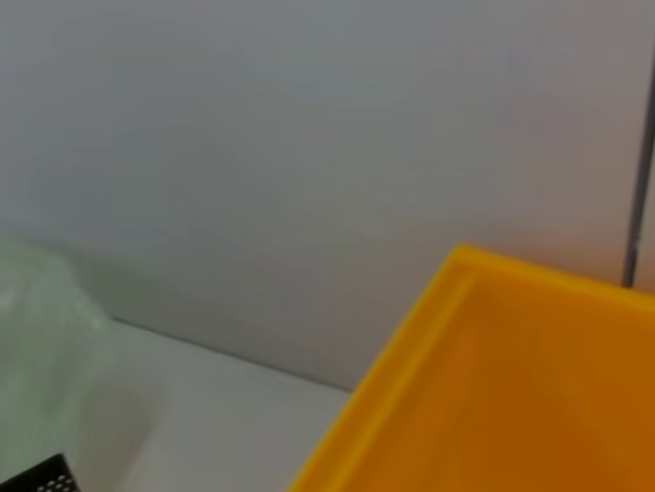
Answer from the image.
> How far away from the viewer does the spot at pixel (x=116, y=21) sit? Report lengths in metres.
0.352m.
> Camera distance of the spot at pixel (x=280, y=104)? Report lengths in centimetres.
34.4cm.
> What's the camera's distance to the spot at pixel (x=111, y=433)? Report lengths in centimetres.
41.6cm.
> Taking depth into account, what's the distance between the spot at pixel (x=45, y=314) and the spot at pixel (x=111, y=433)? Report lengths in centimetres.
6.7cm.
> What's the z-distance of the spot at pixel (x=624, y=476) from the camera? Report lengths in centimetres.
33.6cm.
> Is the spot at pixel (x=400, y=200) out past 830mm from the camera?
No.
